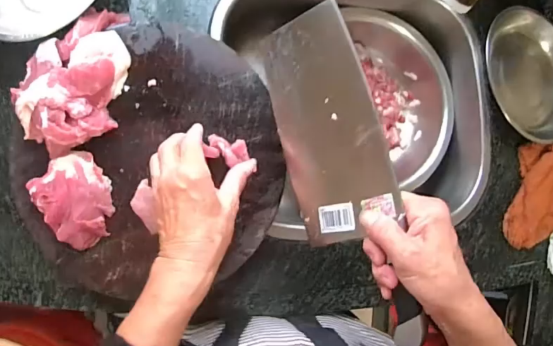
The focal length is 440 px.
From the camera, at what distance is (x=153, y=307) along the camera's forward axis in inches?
13.10

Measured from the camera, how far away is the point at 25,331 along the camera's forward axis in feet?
2.93

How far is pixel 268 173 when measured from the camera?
0.47 m

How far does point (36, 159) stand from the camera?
1.360 ft

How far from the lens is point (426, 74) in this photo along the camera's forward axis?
2.429 ft

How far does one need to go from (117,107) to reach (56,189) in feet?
0.37

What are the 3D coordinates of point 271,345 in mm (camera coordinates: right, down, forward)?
(-1, 166, 397)

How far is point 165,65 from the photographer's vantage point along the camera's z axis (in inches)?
18.02

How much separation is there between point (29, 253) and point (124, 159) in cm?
17.1

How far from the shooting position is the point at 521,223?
557mm

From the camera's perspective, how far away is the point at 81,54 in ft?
1.35

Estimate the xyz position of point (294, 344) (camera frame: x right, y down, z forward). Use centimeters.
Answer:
(2.2, 16.5, 39.8)

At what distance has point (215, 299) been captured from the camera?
500 mm

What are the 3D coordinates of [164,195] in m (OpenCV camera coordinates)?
(-0.098, 0.020, 0.375)
